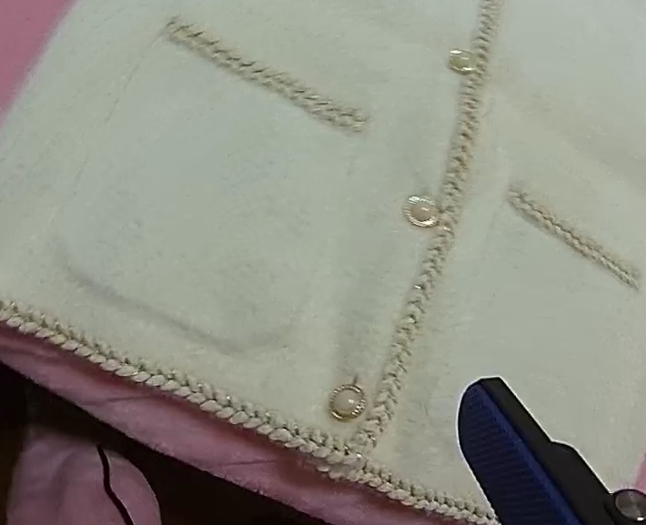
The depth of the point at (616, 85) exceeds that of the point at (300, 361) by 11.8 centimetres.
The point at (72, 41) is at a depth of 33.2 centimetres.
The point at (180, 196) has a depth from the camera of 33.8 centimetres.
